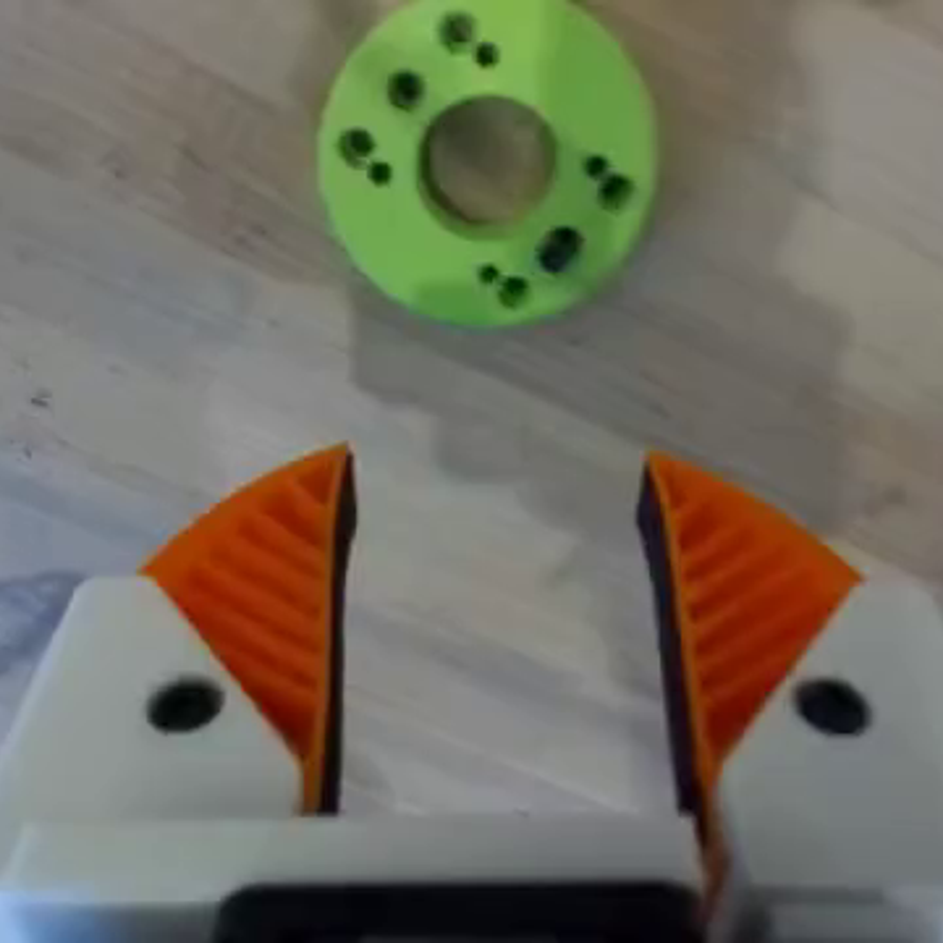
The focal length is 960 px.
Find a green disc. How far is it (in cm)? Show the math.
Pixel: (457, 51)
Edge pixels: (320, 163), (656, 163)
Size in the image = 656 - 320 = 336 px
Physical size ≈ 8.8 cm
Depth = focal length * physical size / size in the image = 960 * 8.8 / 336 = 25.1 cm
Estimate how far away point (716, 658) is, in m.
0.127
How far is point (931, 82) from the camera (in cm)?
25.6
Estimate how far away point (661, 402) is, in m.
0.303
